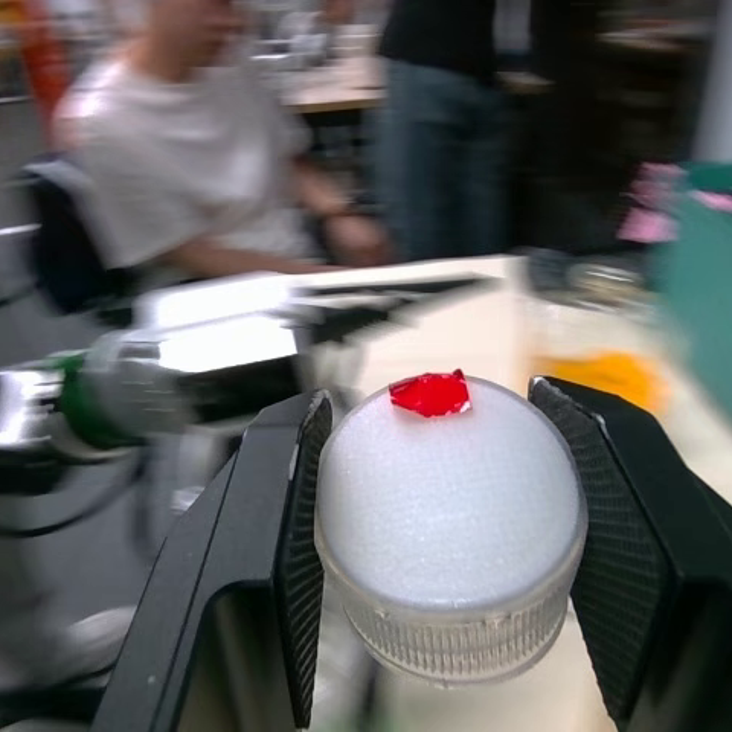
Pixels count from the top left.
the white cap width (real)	3 cm
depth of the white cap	7 cm
